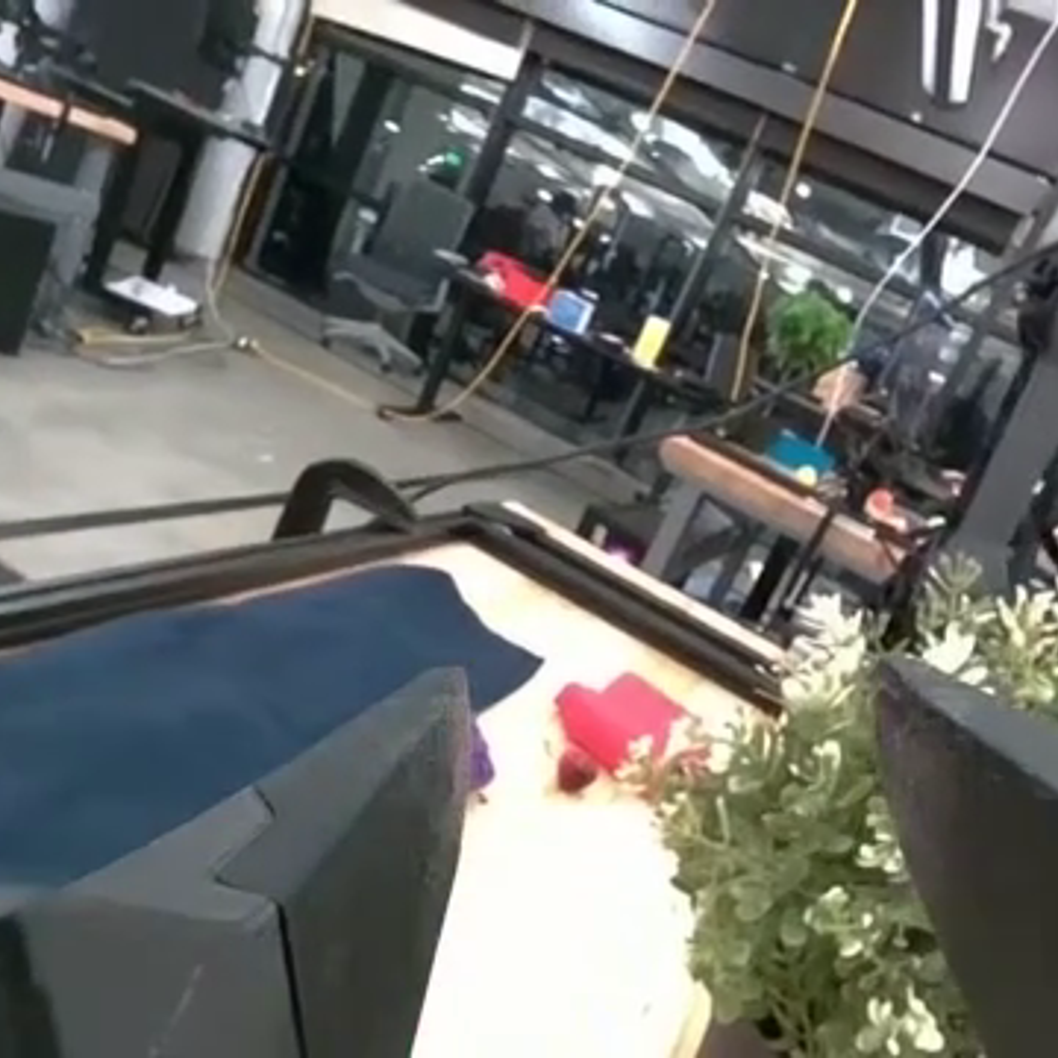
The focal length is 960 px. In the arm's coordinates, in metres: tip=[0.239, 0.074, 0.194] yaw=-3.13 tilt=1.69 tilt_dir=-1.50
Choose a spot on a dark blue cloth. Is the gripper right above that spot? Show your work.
Dark blue cloth: pixel (45, 721)
Going straight down, the gripper lands: below the picture
Offset right in the picture ~ -0.151 m
Offset up in the picture ~ 0.237 m
Picture right, in the arm's axes = (cos(yaw), sin(yaw)) = (cos(-3.13), sin(-3.13)) = (-1.000, -0.012)
Picture up, in the arm's axes = (-sin(yaw), cos(yaw)) = (0.012, -1.000)
Move = offset right * picture right + offset up * picture up = -0.151 * (-1.000, -0.012) + 0.237 * (0.012, -1.000) = (0.154, -0.235) m
New position = tip + move = (0.239, 0.074) + (0.154, -0.235) = (0.393, -0.161) m
Length of the move = sqrt(0.154**2 + (-0.235)**2) = 0.281 m
Lined up (within 0.02 m)? 0.281 >= 0.02, so no
